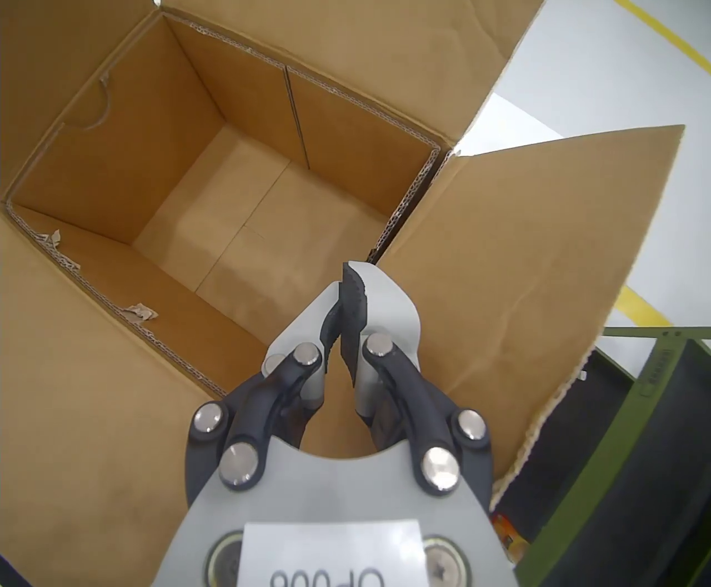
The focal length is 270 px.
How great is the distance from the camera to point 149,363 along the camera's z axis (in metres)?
0.170

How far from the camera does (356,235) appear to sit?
0.345 meters

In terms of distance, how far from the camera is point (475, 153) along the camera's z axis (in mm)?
313

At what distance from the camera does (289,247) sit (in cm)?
34.7

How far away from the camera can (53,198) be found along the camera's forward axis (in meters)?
0.237

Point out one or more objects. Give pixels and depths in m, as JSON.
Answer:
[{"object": "brown cardboard box", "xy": [221, 221], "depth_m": 0.356}]

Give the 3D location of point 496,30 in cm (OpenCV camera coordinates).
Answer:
(9.2, -15.1, 14.2)

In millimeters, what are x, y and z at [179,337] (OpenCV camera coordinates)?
(-127, 39, 209)

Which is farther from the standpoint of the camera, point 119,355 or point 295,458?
point 119,355

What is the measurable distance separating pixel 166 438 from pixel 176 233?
28.7cm

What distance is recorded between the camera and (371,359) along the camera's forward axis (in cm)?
8.3

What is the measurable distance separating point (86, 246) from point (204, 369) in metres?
0.185

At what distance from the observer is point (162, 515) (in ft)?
0.435

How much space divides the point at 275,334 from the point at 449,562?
0.303m

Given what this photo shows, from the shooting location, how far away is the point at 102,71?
0.219 metres

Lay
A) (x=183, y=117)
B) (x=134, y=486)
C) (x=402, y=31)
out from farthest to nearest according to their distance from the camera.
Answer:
(x=183, y=117), (x=402, y=31), (x=134, y=486)

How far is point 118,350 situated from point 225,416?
0.481 feet

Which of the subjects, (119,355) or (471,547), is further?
(119,355)
